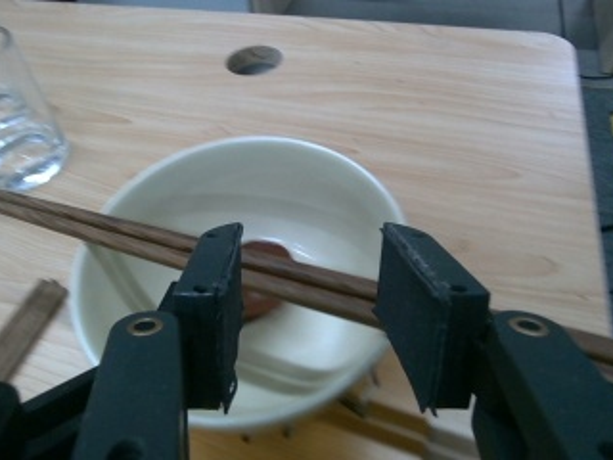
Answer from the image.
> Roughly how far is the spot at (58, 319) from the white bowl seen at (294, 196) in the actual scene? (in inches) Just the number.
5.5
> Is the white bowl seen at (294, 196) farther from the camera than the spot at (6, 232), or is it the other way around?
spot at (6, 232)
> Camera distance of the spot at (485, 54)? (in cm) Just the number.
34.4
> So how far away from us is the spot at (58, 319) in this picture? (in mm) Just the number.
209
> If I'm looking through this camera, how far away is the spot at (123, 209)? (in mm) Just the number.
166
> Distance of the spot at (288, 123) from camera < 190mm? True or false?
false
